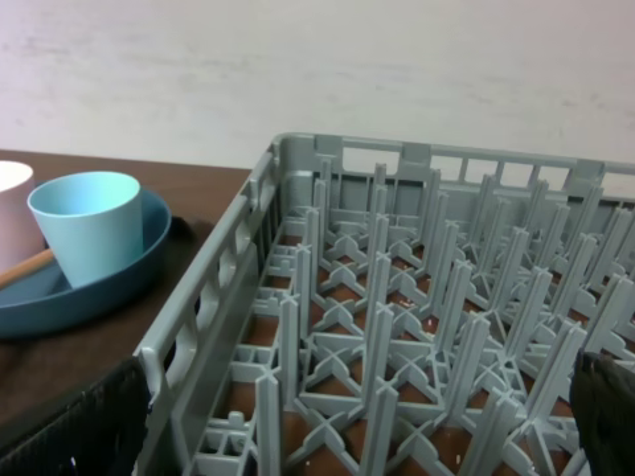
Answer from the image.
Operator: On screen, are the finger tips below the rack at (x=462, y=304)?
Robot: Yes
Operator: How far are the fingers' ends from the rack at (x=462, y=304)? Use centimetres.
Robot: About 21.5 cm
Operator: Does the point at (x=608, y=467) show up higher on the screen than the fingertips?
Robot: No
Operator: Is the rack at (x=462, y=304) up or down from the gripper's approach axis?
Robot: Down
